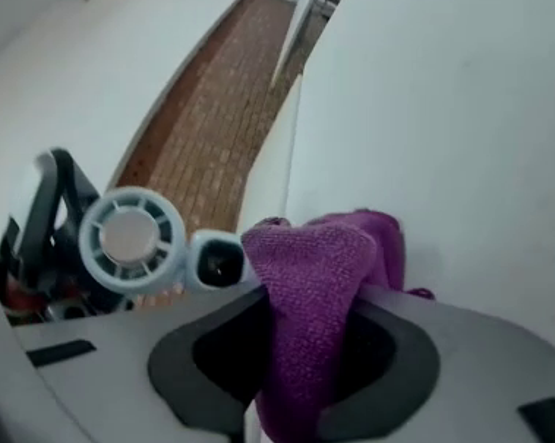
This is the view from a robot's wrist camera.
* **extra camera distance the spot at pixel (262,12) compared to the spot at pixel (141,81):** 74.6 centimeters
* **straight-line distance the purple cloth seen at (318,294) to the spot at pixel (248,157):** 141.0 centimeters
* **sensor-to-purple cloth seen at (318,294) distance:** 7.9 centimeters
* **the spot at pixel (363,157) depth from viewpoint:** 18.7 centimeters
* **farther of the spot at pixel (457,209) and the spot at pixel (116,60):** The spot at pixel (116,60)
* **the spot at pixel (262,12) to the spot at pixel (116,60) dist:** 185.9 centimeters
